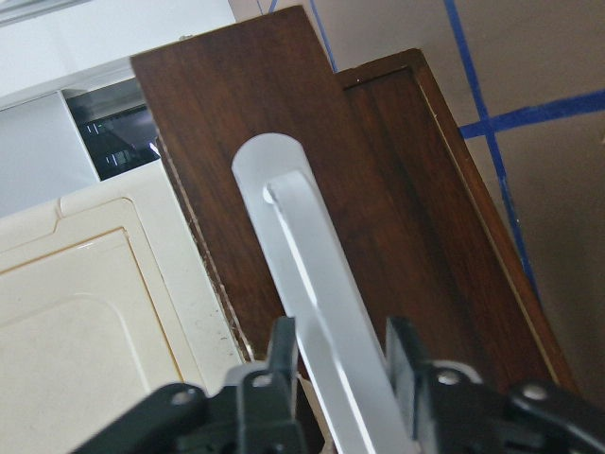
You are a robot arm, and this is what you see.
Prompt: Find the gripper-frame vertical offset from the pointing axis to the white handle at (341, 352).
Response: Shift 0.4 cm down to line up.

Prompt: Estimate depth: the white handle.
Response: 15.4 cm, roughly.

